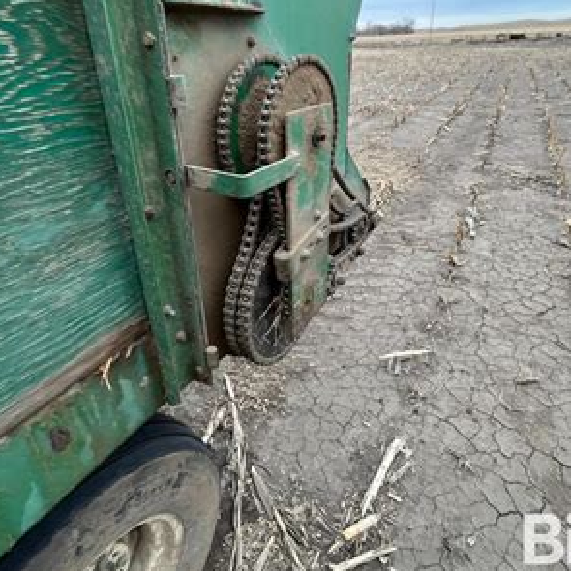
Q: What distance separates the metal bracket seen at [308, 211] from the camera? [mm] A rough figure will do.
A: 1131 millimeters
Q: What is the depth value of the chain drive assembly? [mm] A rough figure will do.
A: 1072 millimeters
Q: how far away is the spot at pixel [91, 6] from the chain drive assembly seen at [266, 213]
[mm] A rough figure will do.
A: 523 millimeters
Q: If you measured from the camera, would the spot at pixel [390, 440] or the spot at pixel [12, 37] be closer?
A: the spot at pixel [12, 37]
Q: Where along the depth axis is the spot at pixel [120, 186], counting from the camera? [mm] A rough figure will do.
A: 725 millimeters
Q: Please determine how far apart the spot at pixel [390, 440] and the metal bracket seen at [308, 211] are. [mm] A rough figure will do.
A: 829 millimeters
Q: The spot at pixel [91, 6] — depth? [mm] A rough figure will do.
A: 640 millimeters
